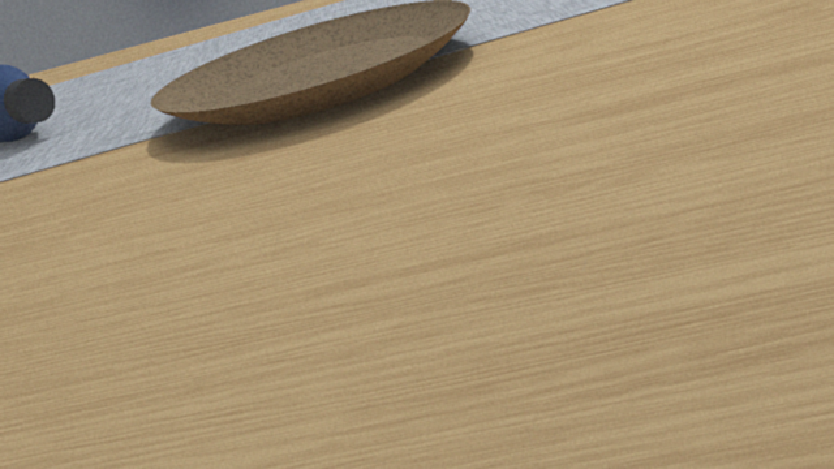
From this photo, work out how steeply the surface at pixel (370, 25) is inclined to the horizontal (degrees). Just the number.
33
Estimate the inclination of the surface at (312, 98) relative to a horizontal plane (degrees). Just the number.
33
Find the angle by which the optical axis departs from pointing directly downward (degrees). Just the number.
68
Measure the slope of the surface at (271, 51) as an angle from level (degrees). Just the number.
34
